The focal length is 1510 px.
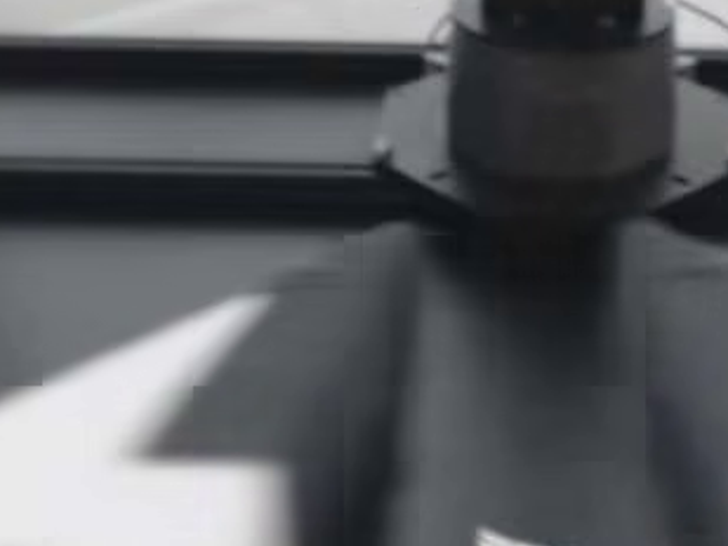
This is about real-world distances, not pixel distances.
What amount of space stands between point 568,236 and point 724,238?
0.263 feet

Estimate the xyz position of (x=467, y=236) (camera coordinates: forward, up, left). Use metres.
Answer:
(0.763, 0.018, -0.052)

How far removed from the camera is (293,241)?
0.772 m

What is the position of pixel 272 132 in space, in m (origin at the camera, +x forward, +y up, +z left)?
(0.875, 0.081, 0.053)

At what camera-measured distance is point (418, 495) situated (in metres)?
0.598

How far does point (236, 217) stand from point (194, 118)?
0.400ft

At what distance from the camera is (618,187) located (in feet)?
2.453

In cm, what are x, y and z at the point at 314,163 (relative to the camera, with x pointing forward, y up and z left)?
(80.8, 5.8, 2.6)

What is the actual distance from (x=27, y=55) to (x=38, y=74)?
0.014 m

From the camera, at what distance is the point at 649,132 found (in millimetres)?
753

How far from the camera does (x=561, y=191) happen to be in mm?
748

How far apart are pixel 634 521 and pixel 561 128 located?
0.762 feet

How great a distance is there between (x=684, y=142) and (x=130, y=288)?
0.297m

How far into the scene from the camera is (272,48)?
3.080 ft

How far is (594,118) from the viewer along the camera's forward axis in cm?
73.1

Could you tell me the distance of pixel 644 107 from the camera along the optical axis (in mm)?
739

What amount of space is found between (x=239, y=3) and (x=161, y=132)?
18.5 centimetres

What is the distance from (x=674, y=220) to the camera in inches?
29.92
